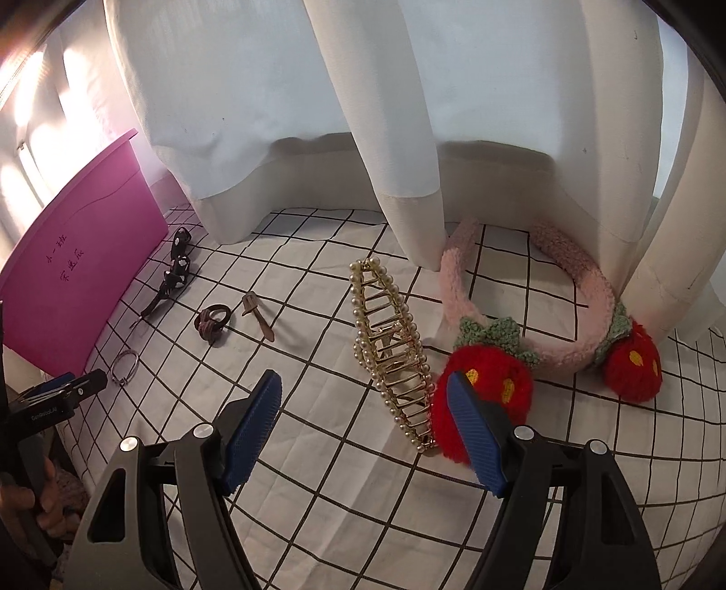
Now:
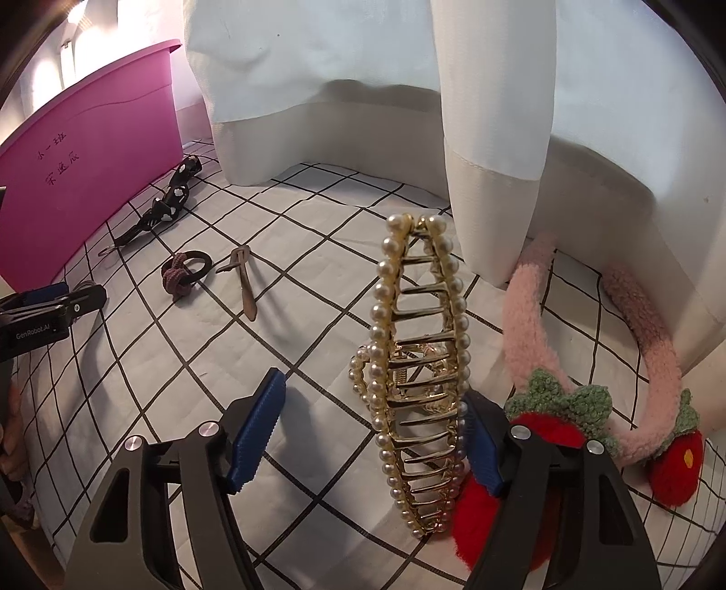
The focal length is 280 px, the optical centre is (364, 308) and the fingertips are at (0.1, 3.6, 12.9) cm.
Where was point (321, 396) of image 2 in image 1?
[330, 374]
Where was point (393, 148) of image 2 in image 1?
[338, 184]
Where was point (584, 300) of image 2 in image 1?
[513, 258]
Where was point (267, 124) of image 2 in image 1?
[236, 191]
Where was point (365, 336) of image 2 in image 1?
[349, 329]
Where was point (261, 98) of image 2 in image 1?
[226, 173]
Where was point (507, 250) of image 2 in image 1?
[432, 244]
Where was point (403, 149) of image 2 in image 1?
[345, 183]
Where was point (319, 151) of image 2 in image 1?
[282, 199]
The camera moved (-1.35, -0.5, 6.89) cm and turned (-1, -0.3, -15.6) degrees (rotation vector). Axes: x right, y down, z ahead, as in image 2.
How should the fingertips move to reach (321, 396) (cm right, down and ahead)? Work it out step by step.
Match in image 1: (330, 374)
Lens distortion: small
Without the rotation = (330, 374) rotated by (1, 0.3, 15.6) degrees = (316, 358)
Disparity in y = 358 - 396 = -38 px
Pixels from centre = 358 - 308 = 50 px
Depth = (focal length * move down - pixels from centre * move ahead) / disparity = (280 * (-0.5) - 50 * 6.89) / (-38) = (-140 - 344.5) / (-38) = -484.5 / (-38) = 12.8 cm
Right of the camera = (x - centre x) * depth / focal length = (321 - 364) * 12.8 / 280 = -2.0 cm
Down from the camera = (y - centre y) * depth / focal length = (396 - 308) * 12.8 / 280 = 4.0 cm
From the fingertips = (right, down, depth) - fingertips = (-2.0, 4.0, 12.8) - (0.1, 3.6, 12.9) = (-2.1, 0.4, -0.1) cm
Is that point where the fingertips would close? maybe
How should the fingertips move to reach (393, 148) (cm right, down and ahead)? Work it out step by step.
Match in image 1: (338, 184)
Lens distortion: too large to triangulate
Estimated depth ≈ 21.0 cm
Right of the camera ≈ 2.5 cm
Down from the camera ≈ -13.7 cm
From the fingertips = (right, down, depth) - fingertips = (2.5, -13.7, 21.0) - (0.1, 3.6, 12.9) = (2.4, -17.3, 8.1) cm
Is that point where the fingertips would close? no
